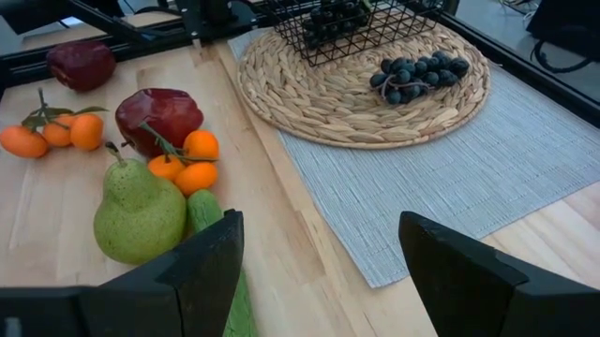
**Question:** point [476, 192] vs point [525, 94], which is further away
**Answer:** point [525, 94]

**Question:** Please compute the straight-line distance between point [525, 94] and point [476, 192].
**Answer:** 20.8 cm

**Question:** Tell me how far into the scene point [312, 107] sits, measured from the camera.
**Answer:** 39.9 cm

